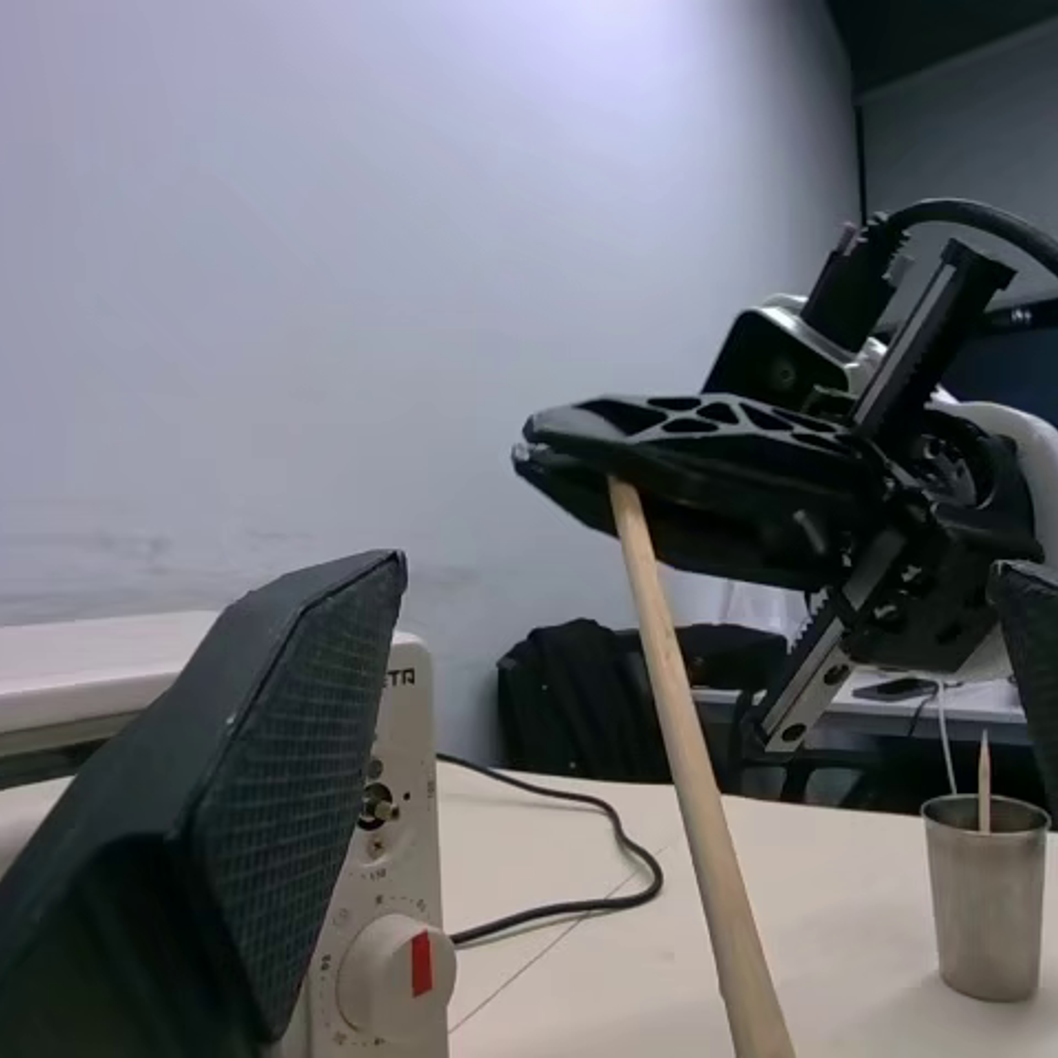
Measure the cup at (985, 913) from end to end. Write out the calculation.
Physical span ≈ 8.1 cm
Edges: (985, 834), (985, 999)
Span in pixels = 999 - 834 = 165 px
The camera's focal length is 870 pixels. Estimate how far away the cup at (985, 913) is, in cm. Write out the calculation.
Distance = focal length × physical span / span in pixels = 870 × 8.1 / 165 = 42.7 cm
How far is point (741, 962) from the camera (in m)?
0.09
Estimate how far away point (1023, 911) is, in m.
0.41
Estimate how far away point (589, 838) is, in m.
0.65
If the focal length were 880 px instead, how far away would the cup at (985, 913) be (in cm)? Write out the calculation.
Distance = focal length × physical span / span in pixels = 880 × 8.1 / 165 = 43.2 cm
